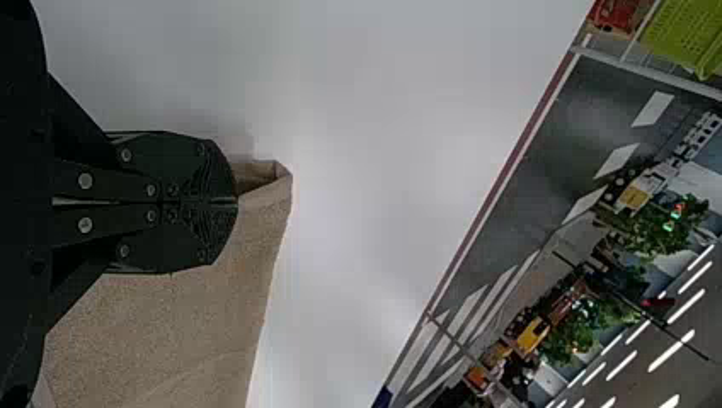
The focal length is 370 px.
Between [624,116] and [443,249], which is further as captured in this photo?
[624,116]

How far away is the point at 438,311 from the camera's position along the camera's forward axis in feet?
13.630

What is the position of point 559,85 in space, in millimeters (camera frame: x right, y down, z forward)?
(1453, -857, 2685)

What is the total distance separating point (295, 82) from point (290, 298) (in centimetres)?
24.6

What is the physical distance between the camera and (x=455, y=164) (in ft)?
1.499

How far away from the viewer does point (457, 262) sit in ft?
11.500

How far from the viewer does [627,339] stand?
9.732 m

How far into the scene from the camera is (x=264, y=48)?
0.723 feet

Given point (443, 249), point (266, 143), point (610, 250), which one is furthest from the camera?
point (610, 250)

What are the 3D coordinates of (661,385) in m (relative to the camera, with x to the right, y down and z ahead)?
(4.999, 3.049, 6.084)

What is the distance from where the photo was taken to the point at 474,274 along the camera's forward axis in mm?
4271

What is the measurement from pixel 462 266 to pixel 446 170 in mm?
3498

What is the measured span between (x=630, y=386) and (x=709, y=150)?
754.2cm

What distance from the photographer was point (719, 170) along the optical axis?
400.36 inches

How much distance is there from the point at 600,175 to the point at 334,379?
677.3 centimetres

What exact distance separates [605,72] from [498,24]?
145.39 inches

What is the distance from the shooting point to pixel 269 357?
17.93 inches

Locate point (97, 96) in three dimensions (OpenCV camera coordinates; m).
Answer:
(-0.132, -0.053, 0.183)

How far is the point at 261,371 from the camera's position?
46.3cm

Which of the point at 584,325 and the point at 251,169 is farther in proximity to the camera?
the point at 584,325

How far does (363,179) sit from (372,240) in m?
0.108

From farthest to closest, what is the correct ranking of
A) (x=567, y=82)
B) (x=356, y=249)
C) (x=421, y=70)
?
1. (x=567, y=82)
2. (x=356, y=249)
3. (x=421, y=70)

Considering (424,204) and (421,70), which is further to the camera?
(424,204)
